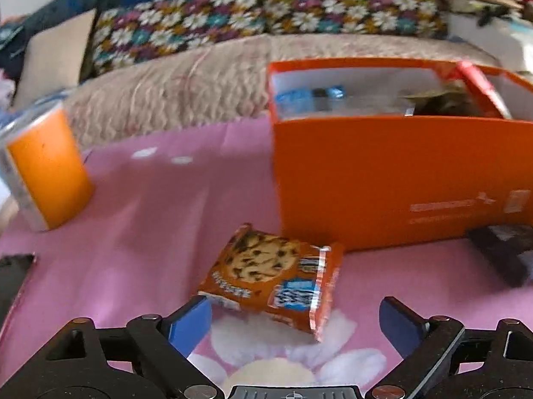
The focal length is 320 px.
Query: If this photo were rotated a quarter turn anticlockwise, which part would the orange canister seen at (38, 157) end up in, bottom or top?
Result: bottom
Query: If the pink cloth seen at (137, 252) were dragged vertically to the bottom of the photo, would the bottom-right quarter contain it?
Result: no
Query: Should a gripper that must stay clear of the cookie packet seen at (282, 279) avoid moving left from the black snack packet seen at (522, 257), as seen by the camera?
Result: yes
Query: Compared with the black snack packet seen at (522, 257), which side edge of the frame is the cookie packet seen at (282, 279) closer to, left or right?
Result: left
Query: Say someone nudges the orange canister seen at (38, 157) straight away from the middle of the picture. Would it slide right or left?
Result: left
